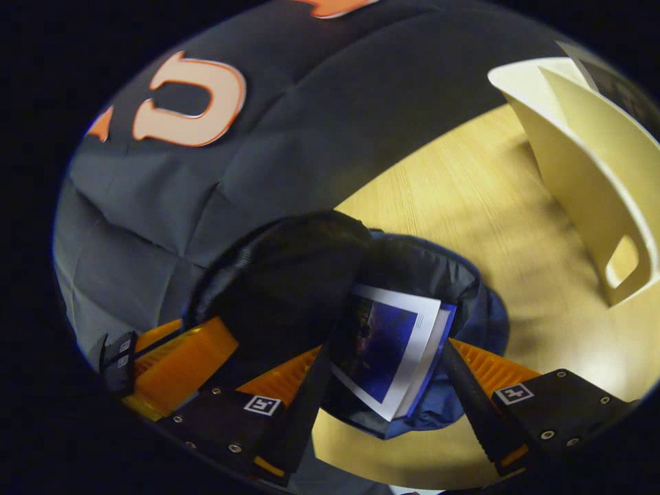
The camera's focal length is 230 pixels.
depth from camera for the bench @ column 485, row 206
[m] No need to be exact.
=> 0.25 meters
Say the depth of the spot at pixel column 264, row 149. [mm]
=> 395 millimeters
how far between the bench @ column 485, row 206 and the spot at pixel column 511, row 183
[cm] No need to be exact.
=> 6 centimeters
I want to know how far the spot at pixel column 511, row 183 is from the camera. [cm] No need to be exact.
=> 22 centimeters
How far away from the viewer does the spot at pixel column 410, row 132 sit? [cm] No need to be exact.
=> 39 centimeters
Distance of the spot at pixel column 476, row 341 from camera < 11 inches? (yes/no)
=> yes
